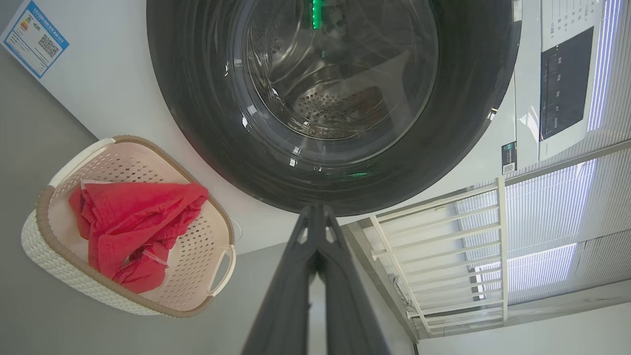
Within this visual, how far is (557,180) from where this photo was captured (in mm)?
1369

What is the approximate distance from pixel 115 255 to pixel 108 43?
0.31m

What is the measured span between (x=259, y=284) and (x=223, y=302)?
162 mm

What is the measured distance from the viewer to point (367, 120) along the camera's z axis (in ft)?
1.38

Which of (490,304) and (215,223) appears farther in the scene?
(490,304)

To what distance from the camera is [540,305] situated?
2065mm

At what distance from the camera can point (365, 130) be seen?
42.8cm

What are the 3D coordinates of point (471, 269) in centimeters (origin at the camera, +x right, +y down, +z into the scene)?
(120.0, 75.5, 182.6)

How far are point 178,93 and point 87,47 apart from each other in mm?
168

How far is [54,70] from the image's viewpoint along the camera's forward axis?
375 mm

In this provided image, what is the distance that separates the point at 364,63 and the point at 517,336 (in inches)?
106.84

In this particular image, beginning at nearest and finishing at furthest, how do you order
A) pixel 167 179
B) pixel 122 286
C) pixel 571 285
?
pixel 122 286 < pixel 167 179 < pixel 571 285

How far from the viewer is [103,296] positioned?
1.046 feet

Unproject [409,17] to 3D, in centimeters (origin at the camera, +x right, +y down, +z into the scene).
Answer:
(13.1, -21.5, 32.8)

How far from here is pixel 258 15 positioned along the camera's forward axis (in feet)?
1.13

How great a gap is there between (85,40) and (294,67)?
1.053 ft

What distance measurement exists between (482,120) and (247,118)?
36.5 centimetres

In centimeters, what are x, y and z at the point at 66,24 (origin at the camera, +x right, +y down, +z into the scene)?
(-37.3, -22.2, 33.3)

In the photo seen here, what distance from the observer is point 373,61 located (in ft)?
1.23

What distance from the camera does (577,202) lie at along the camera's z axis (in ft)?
4.76

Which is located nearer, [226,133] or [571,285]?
[226,133]

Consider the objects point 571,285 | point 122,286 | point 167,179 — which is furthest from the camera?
point 571,285

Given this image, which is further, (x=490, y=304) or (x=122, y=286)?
(x=490, y=304)
